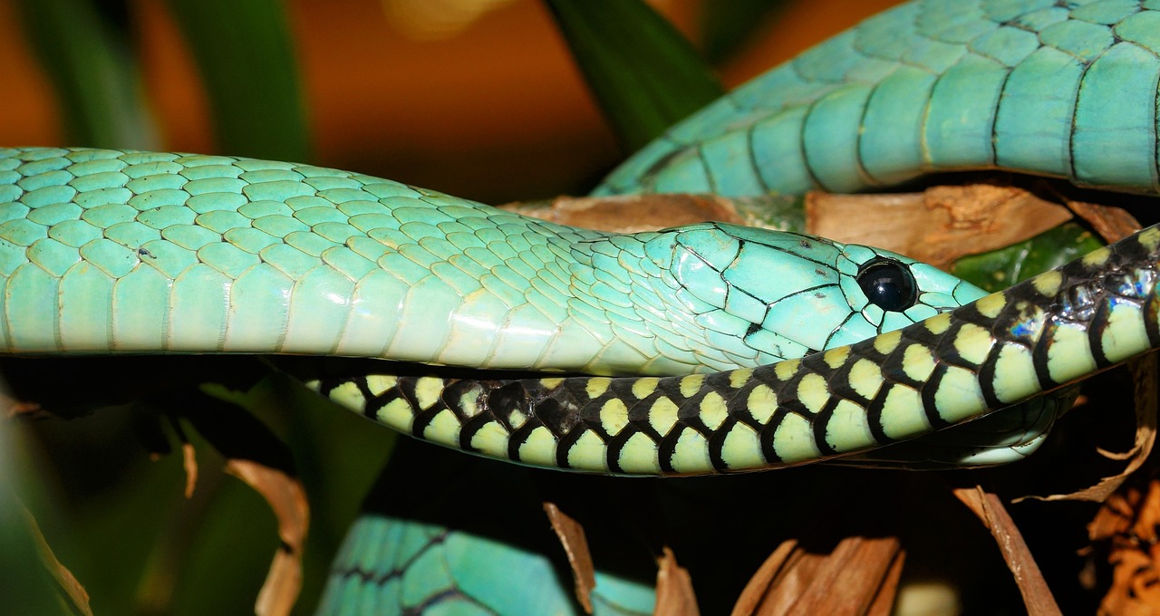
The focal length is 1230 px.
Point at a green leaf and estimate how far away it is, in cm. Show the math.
Location: (1027, 256)
Endpoints: (956, 275), (1097, 238)
Apparent size = sqrt((1097 - 956)^2 + (275 - 238)^2) = 146 px
True size ≈ 1.8 cm
Distance = focal length * true size / apparent size = 1230 * 1.8 / 146 = 15.2 cm
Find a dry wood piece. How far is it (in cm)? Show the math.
Location: (935, 219)
Endpoints: (807, 222), (1069, 217)
Apparent size = sqrt((1069 - 807)^2 + (222 - 217)^2) = 262 px
True size ≈ 3.4 cm
Distance = focal length * true size / apparent size = 1230 * 3.4 / 262 = 16.0 cm
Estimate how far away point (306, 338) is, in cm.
12.3
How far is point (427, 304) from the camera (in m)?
0.125
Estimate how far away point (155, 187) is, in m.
0.132
